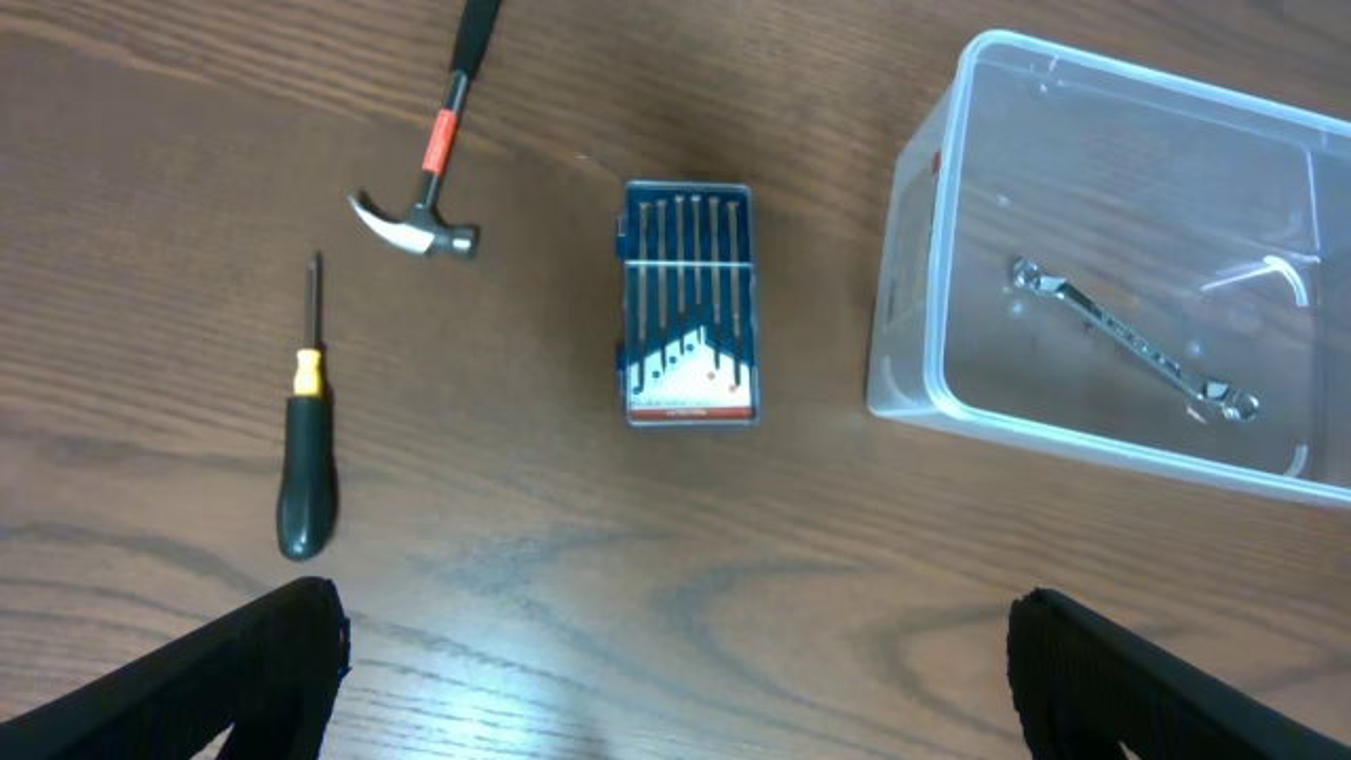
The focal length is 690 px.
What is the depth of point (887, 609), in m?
0.362
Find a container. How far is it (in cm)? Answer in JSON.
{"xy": [1113, 176], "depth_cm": 42.5}
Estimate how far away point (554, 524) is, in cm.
34.5
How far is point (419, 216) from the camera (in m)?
0.353
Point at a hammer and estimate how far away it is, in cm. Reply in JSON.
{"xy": [414, 233], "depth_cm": 35.2}
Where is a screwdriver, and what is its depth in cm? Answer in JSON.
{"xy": [307, 503], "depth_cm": 31.7}
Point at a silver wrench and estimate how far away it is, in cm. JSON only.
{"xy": [1212, 391], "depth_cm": 40.6}
